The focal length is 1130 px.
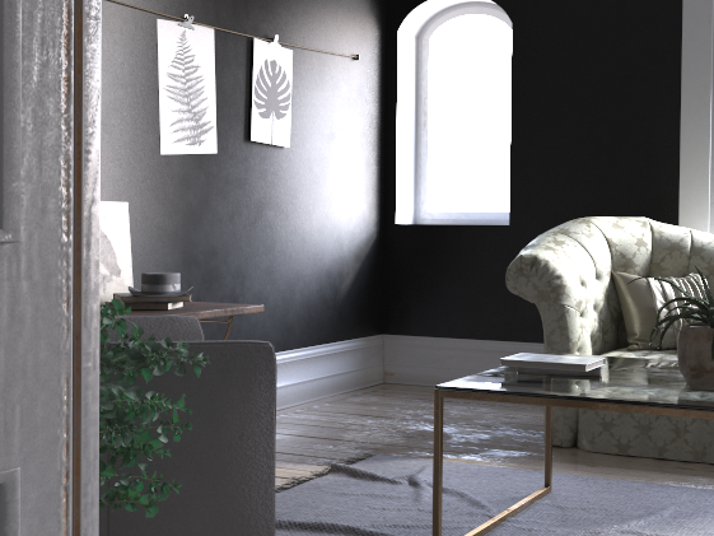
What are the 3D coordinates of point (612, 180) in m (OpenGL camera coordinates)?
(1.59, 0.55, -6.94)

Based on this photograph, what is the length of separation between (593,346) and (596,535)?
1.93 metres

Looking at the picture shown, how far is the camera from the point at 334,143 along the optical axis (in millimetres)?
7101

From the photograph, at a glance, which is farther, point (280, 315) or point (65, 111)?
point (280, 315)

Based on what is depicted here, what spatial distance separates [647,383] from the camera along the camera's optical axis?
3.58 meters

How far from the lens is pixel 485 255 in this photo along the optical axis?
24.2 feet

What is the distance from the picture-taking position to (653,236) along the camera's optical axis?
609 cm

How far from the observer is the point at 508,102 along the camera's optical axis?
25.0ft

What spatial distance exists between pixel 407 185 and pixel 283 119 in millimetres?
1521

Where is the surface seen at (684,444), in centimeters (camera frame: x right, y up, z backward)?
(150, -81, -510)

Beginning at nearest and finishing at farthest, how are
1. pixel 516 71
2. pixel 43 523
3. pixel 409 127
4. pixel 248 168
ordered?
pixel 43 523 < pixel 248 168 < pixel 516 71 < pixel 409 127

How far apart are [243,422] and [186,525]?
0.25 metres

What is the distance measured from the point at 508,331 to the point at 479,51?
1.95 meters

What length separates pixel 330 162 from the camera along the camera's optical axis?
707 cm

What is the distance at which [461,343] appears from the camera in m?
7.45

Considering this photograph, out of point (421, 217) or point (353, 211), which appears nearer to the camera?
point (353, 211)

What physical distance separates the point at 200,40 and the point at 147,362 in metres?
4.16

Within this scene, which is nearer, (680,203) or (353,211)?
(680,203)

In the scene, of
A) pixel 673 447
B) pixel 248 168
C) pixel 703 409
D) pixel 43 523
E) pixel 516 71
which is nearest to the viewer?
pixel 43 523

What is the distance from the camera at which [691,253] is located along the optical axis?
6.03m

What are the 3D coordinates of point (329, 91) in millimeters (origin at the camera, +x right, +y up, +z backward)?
(-171, 1098, -7026)

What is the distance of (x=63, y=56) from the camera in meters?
0.83

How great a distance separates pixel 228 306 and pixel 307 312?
200 centimetres
